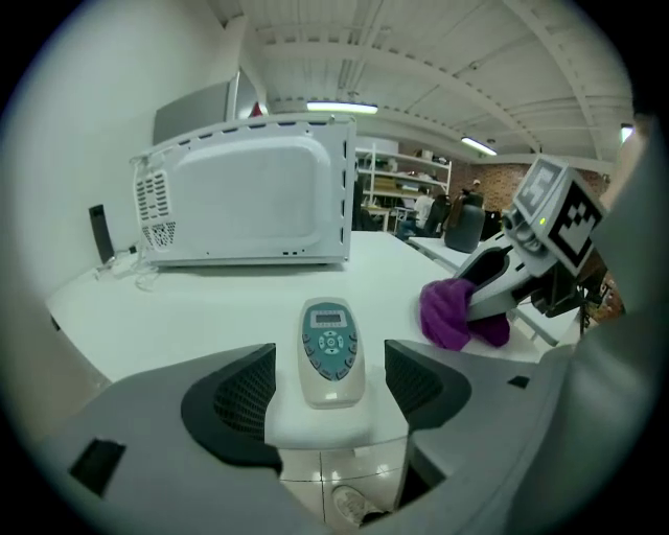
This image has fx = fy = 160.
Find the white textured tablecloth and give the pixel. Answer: This photo doesn't show any white textured tablecloth.
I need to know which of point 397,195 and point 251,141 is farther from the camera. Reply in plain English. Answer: Point 397,195, I'd say.
